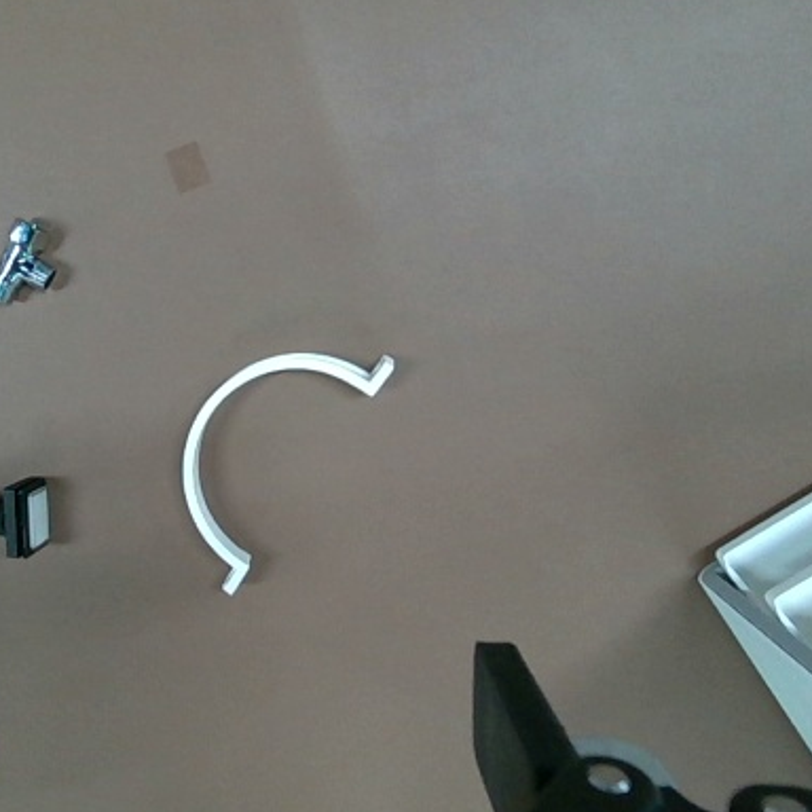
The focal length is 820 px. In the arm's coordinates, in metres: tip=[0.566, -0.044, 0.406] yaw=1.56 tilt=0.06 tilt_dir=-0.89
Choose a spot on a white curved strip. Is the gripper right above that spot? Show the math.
White curved strip: at (303, 360)
Where the gripper would land: (300, 369)
Error right in the image ≈ 0.003 m
Error up in the image ≈ 0.008 m
Image right, in the arm's axes = (cos(yaw), sin(yaw)) = (cos(1.56), sin(1.56)) = (0.011, 1.000)
Image up, in the arm's axes = (-sin(yaw), cos(yaw)) = (-1.000, 0.011)
Move = error right × image right + error up × image up = 0.003 × (0.011, 1.000) + 0.008 × (-1.000, 0.011) = (-0.008, 0.003) m
Target = tip + move = (0.566, -0.044) + (-0.008, 0.003) = (0.558, -0.041) m
Length of the move = √((-0.008)² + 0.003²) = 0.009 m
Lined up (within 0.02 m)? 0.009 < 0.02, so yes
